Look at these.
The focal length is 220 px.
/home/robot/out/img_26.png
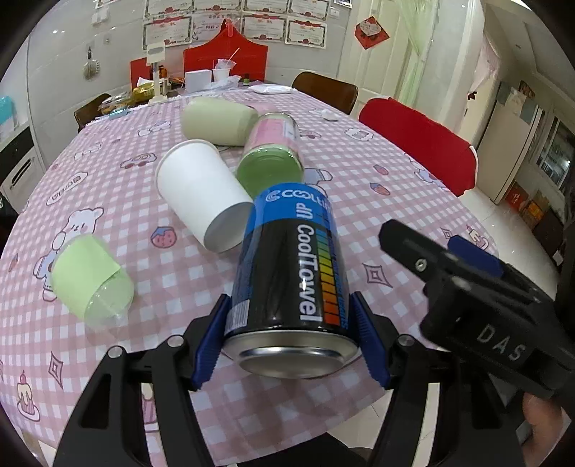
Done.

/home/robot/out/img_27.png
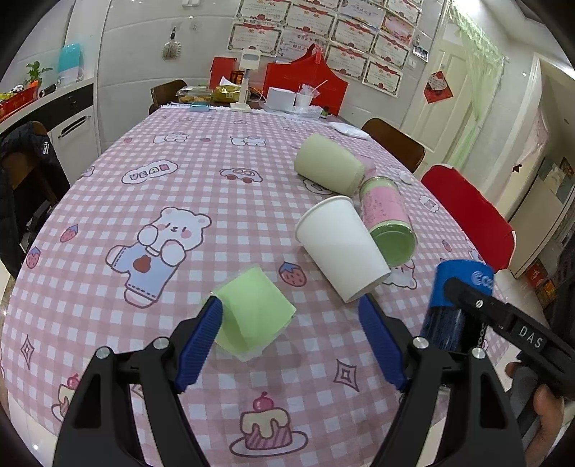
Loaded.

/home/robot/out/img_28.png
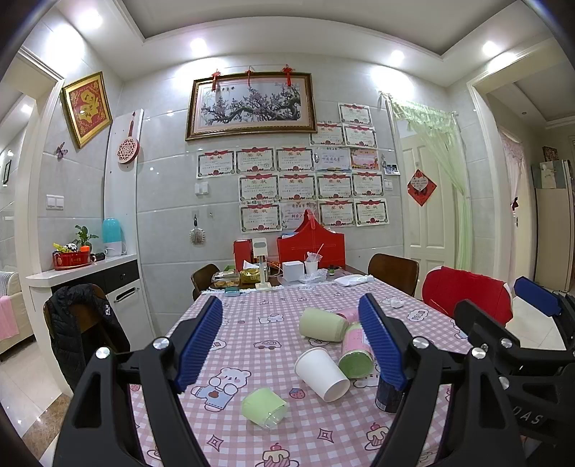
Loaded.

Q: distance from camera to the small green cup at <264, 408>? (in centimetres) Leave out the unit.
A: 23.8
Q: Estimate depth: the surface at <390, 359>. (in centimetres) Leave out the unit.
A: 7.3
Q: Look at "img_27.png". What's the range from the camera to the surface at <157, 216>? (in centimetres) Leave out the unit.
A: 22.8
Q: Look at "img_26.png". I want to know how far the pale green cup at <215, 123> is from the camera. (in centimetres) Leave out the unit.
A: 27.1
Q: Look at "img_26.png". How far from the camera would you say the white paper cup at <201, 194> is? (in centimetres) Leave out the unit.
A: 15.1
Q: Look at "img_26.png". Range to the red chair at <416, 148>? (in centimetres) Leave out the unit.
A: 55.0
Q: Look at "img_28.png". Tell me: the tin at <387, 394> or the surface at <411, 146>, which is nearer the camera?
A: tin at <387, 394>
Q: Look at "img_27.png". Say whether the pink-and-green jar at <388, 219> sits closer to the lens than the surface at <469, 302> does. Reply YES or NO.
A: NO
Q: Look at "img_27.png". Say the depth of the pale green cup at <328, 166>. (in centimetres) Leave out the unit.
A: 32.2
